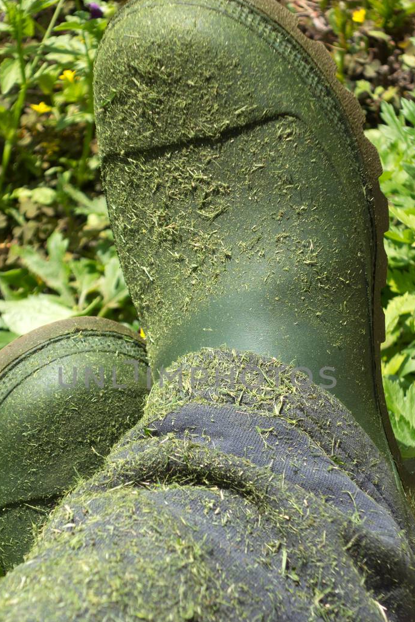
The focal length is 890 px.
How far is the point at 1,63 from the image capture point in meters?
2.39

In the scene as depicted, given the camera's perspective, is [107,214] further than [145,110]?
Yes

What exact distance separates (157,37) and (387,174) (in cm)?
62

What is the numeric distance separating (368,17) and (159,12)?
106cm

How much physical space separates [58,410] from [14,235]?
2.72 feet

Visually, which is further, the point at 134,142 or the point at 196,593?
the point at 134,142

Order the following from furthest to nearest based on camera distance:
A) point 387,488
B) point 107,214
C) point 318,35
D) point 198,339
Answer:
point 318,35, point 107,214, point 198,339, point 387,488

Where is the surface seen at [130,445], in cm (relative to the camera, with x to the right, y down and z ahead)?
(-10, 17, 114)

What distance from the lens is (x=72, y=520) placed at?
101cm

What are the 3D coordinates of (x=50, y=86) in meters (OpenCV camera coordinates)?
(-0.40, -0.57, 2.29)

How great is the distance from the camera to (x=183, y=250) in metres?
1.61

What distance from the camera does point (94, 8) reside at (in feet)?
7.59

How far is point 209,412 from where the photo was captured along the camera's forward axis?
45.2 inches

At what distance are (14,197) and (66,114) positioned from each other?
265 millimetres

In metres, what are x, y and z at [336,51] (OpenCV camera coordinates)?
(0.34, -0.68, 2.39)

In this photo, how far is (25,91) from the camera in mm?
2228

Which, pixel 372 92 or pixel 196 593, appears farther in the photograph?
pixel 372 92

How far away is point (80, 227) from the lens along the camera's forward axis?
2243 millimetres

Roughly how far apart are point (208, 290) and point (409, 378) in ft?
1.62

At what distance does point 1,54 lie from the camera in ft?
8.02

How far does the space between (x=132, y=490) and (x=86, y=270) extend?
1.08 m

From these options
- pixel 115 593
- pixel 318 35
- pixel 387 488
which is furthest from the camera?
pixel 318 35

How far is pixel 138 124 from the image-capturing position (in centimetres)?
163
